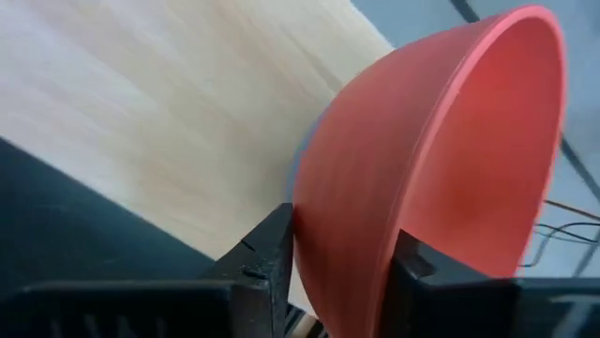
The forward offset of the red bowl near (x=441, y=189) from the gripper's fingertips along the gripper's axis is 64 millimetres.
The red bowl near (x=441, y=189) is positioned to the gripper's right.
